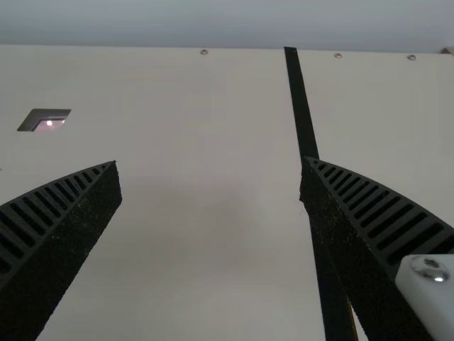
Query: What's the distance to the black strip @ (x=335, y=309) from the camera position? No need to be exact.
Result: about 250 mm
